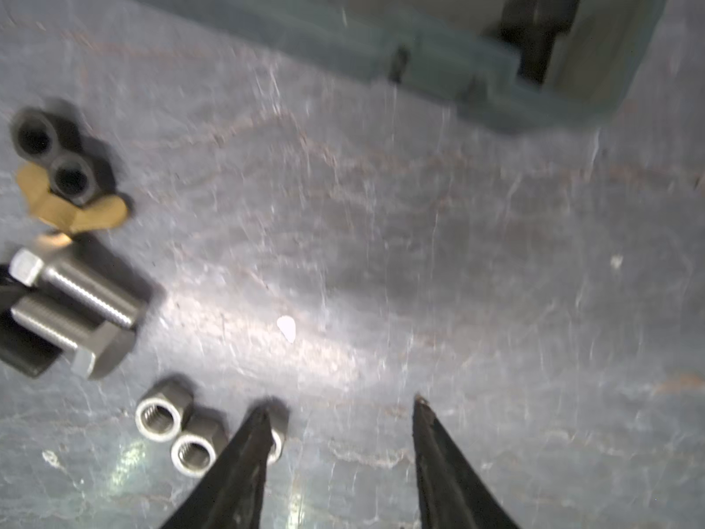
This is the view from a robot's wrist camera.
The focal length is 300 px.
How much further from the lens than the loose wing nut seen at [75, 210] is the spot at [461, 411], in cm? 4.3
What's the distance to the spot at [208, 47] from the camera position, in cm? 12.7
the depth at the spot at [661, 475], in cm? 18.3
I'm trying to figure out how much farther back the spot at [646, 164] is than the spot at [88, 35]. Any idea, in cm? 2.5
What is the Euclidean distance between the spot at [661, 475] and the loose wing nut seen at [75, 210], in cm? 33.4
